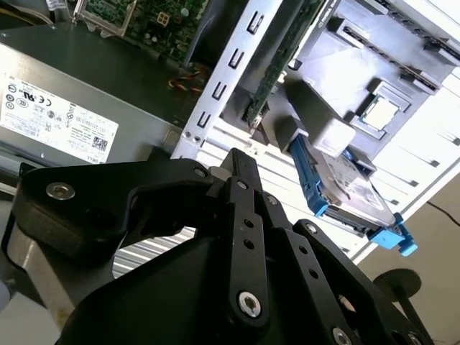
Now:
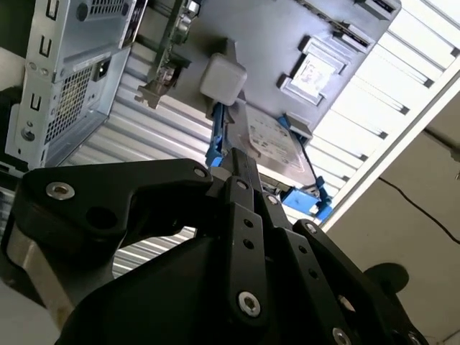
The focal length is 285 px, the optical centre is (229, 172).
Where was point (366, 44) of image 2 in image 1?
[435, 88]
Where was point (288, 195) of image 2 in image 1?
[377, 234]
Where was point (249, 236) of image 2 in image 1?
on the gripper
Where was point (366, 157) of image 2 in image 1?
[417, 183]
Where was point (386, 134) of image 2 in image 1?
[437, 163]
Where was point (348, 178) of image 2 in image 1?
[398, 202]
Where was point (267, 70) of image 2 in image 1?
[336, 108]
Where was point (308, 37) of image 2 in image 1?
[378, 79]
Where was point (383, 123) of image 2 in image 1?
[436, 153]
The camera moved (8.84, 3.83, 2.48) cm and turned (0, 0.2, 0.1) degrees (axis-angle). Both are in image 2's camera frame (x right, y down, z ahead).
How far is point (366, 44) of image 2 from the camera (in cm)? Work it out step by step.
In image 1: (435, 88)
Lens distortion: small
With the camera's turn undone = (435, 88) rotated by (0, -0.2, -0.1) degrees = (433, 88)
Parallax in x = 433 − 366 = 67 px
Pixels from centre = 433 − 229 = 204 px
Depth = (focal length × move right − pixels from centre × move ahead) ÷ parallax = (285 × 8.84 − 204 × 2.48) ÷ 67 = (2519.4 − 505.92) ÷ 67 = 2013.48 ÷ 67 = 30.1 cm
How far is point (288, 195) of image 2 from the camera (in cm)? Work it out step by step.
In image 1: (377, 234)
Lens distortion: small
With the camera's turn undone = (377, 234) rotated by (0, -0.2, -0.1) degrees = (376, 234)
Parallax in x = 376 − 288 = 88 px
Pixels from centre = 376 − 229 = 147 px
Depth = (focal length × move right − pixels from centre × move ahead) ÷ parallax = (285 × 8.84 − 147 × 2.48) ÷ 88 = (2519.4 − 364.56) ÷ 88 = 2154.84 ÷ 88 = 24.5 cm
